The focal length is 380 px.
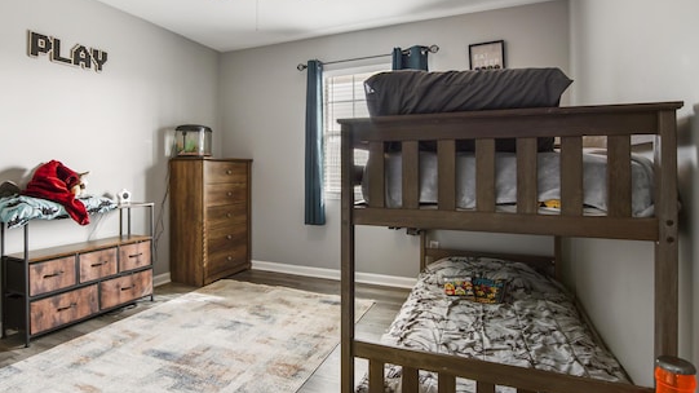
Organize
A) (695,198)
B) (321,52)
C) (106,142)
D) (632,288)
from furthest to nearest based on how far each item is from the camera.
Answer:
(321,52) > (106,142) > (632,288) > (695,198)

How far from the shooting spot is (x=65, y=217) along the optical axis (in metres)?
2.74

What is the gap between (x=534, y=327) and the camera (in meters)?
2.02

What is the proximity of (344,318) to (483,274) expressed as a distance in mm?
1708

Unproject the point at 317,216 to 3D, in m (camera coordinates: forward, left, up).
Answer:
(4.01, 0.35, -0.21)

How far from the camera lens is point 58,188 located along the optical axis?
8.41 ft

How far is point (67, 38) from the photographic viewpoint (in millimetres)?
2845

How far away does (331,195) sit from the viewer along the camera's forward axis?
4087mm

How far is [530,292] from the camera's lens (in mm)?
2609

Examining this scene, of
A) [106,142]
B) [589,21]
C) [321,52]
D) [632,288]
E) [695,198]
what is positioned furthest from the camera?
[321,52]

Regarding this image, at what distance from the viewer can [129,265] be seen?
3.02m

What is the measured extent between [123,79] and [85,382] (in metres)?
2.52

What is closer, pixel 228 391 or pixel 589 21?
pixel 228 391

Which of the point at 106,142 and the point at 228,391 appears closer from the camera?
the point at 228,391

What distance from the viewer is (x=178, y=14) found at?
3.40 m

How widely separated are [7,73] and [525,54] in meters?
4.01

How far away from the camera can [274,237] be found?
14.3 feet

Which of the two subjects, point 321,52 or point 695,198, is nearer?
point 695,198

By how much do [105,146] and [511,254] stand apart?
3.58 m

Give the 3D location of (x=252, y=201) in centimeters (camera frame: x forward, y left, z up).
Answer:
(442, 114, -5)

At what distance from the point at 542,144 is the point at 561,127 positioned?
175mm

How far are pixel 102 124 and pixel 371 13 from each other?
101 inches

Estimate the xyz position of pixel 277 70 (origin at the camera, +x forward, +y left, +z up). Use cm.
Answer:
(423, 82, 142)
